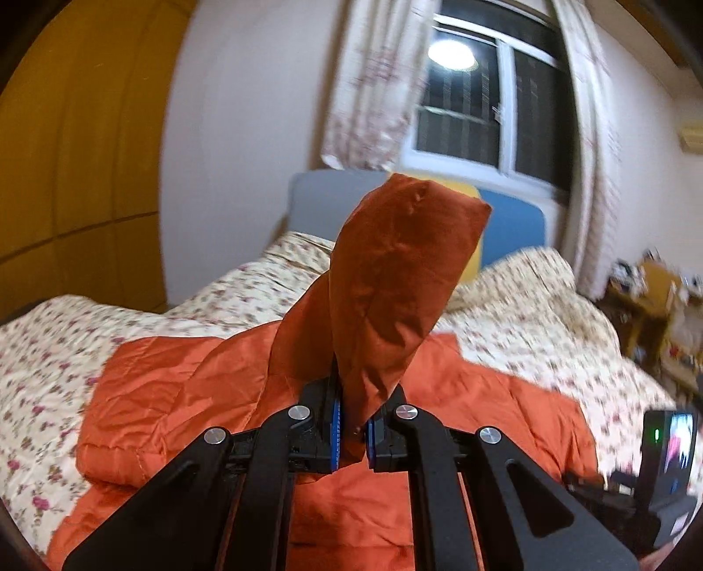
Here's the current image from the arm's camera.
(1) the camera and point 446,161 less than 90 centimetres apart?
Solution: nope
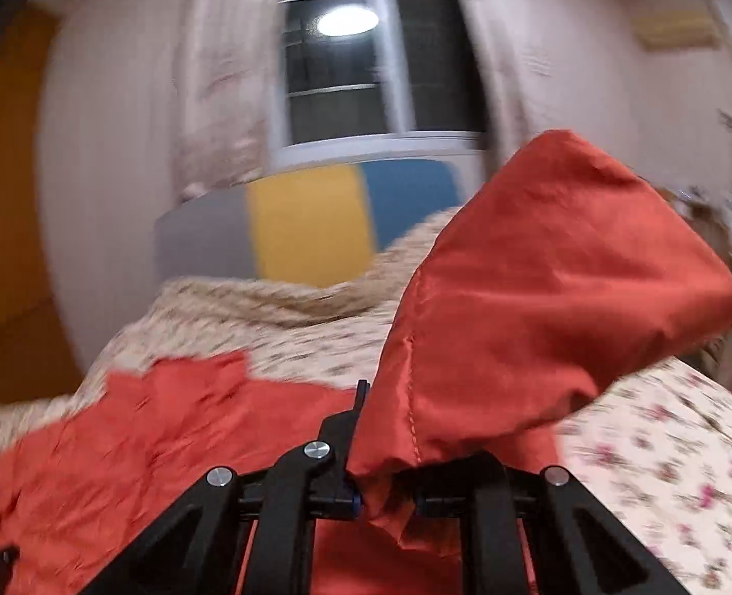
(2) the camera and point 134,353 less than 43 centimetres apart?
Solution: nope
